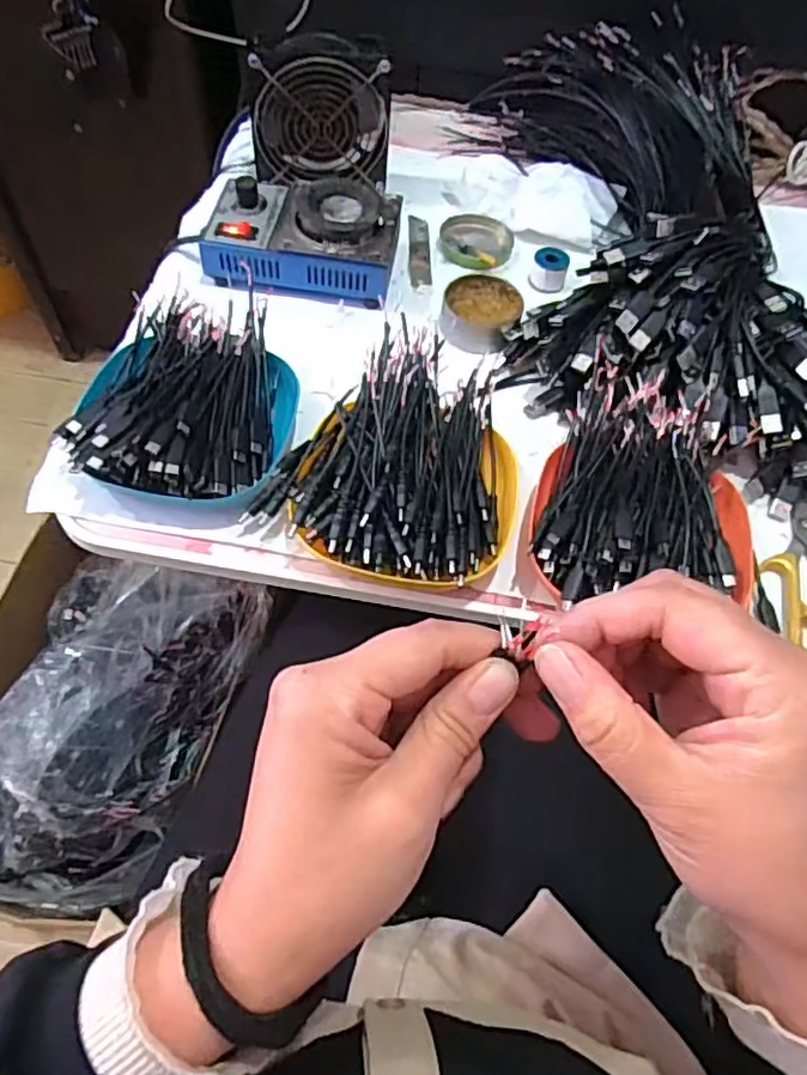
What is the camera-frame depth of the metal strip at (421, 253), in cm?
63.4
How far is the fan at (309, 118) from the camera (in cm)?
62.5
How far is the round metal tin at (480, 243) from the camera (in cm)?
64.3
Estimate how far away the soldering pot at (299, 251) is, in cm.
58.3
